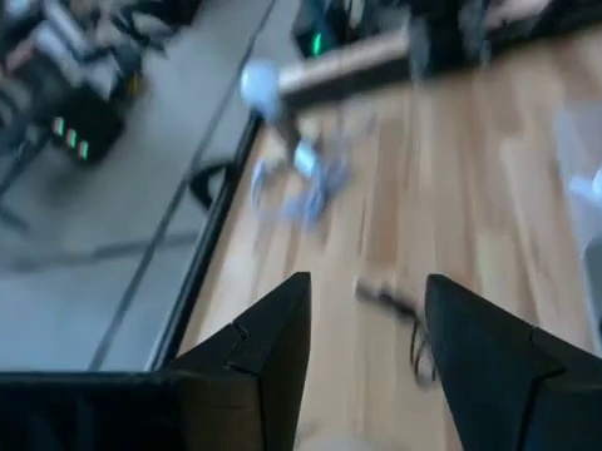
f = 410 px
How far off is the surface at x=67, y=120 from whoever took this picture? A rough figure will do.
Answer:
11 ft
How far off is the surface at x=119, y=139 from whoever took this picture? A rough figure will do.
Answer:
12 ft
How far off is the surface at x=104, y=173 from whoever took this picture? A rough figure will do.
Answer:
11 ft
